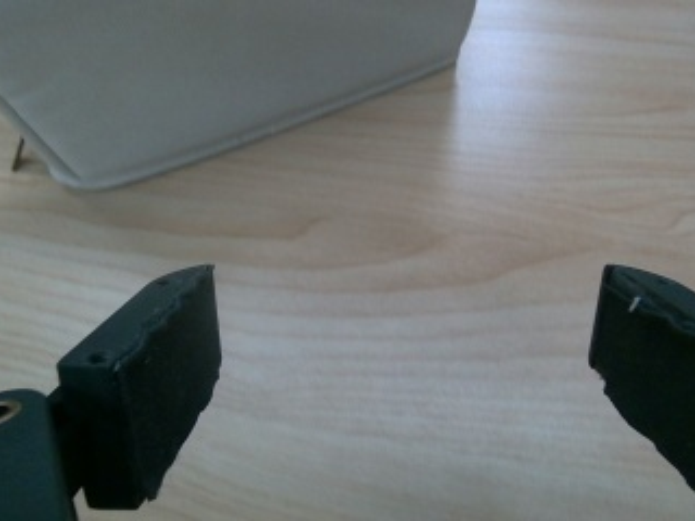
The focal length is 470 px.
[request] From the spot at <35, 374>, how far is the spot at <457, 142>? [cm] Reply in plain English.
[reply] Around 19.6 cm, point to point.
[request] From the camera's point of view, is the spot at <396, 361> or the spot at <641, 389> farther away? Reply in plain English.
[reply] The spot at <396, 361> sits farther back.
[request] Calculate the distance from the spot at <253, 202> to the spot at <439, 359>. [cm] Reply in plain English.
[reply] Close to 10.5 cm.
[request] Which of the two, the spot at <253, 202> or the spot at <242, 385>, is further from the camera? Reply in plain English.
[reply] The spot at <253, 202> is deeper.
